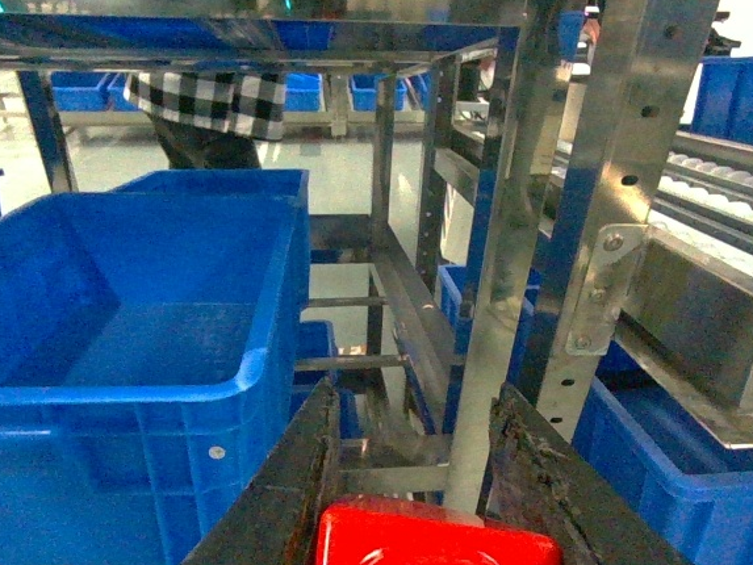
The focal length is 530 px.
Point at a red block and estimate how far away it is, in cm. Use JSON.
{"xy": [433, 544], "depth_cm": 6.8}
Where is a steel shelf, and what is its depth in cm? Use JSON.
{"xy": [619, 147], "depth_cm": 36.0}
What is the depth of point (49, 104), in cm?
99.3
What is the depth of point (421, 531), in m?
0.069
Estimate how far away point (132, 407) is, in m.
0.295
